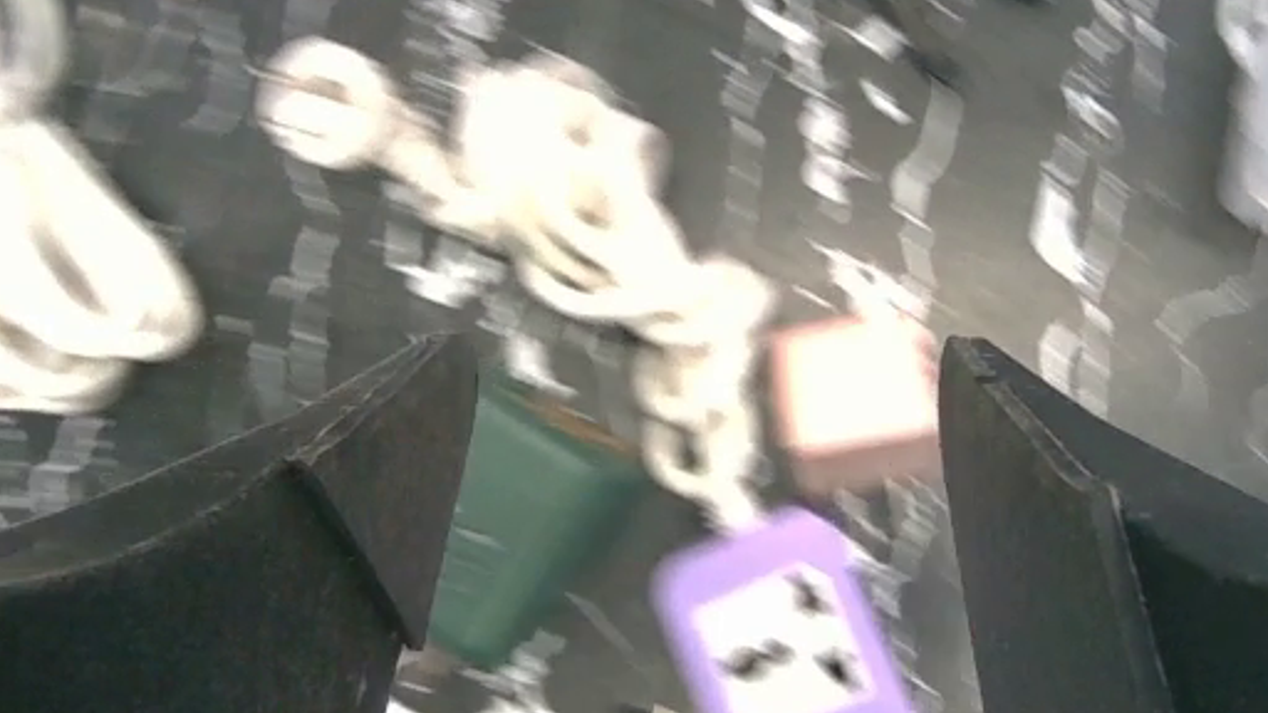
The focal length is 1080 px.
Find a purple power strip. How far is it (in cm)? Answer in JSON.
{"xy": [764, 607], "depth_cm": 27.3}
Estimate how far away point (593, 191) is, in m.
0.288
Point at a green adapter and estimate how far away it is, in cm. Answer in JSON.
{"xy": [553, 479], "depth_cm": 25.5}
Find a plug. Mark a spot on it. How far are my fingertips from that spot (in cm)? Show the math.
Where the fingertips would meet: at (697, 363), depth ≈ 14.9 cm
Plug: at (858, 436), depth ≈ 28.3 cm
Forward = object depth - fingertip depth = 28.3 - 14.9 = 13.4 cm
Right of the fingertips ≈ 3.5 cm
Down from the fingertips ≈ 3.5 cm
Distance = √(forward² + right² + down²) = √(13.4² + 3.5² + 3.5²) = 14.3 cm
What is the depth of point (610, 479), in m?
0.258
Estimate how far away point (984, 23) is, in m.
0.327
